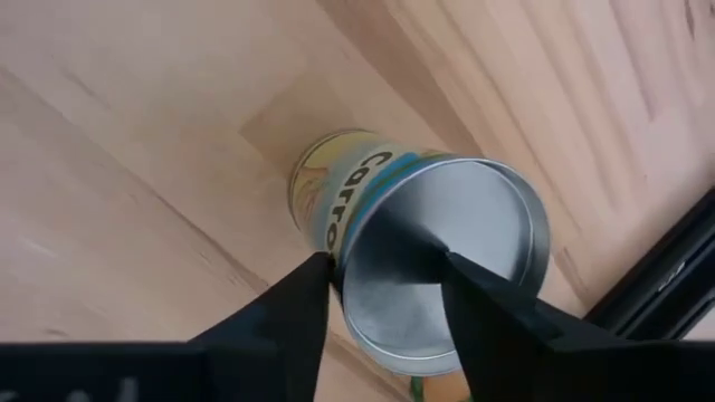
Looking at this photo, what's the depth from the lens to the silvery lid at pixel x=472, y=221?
Roughly 4.2 inches
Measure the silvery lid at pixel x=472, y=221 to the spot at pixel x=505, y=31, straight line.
Roughly 5.5 inches
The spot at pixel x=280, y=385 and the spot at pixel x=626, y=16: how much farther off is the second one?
Roughly 6.2 inches
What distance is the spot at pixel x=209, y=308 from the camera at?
Roughly 7.3 inches
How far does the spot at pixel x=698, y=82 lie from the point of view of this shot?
Roughly 9.8 inches
